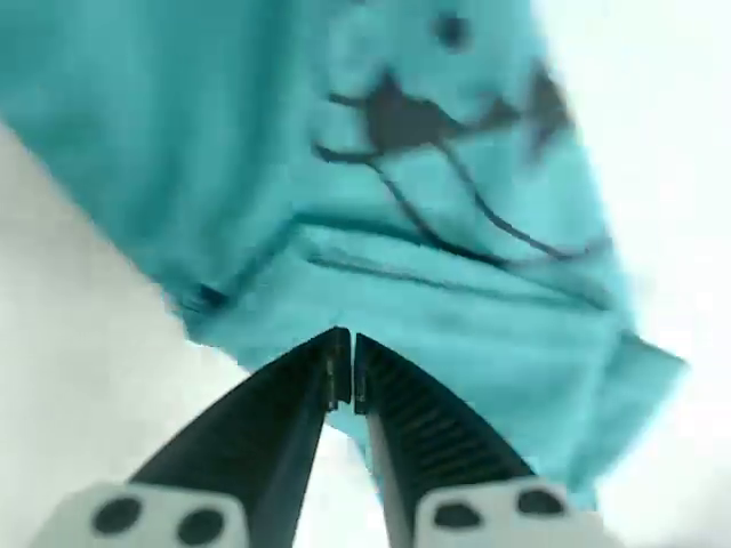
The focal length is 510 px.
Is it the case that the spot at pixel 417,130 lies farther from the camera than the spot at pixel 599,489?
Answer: no
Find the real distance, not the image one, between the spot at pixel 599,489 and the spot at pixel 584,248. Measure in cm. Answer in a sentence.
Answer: Taking depth into account, the spot at pixel 599,489 and the spot at pixel 584,248 are 10.7 cm apart.
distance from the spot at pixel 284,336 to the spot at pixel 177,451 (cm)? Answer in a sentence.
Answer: The actual distance between the spot at pixel 284,336 and the spot at pixel 177,451 is close to 8.5 cm.
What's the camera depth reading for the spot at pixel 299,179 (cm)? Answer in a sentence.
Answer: Looking through the camera, the spot at pixel 299,179 is about 15.9 cm away.
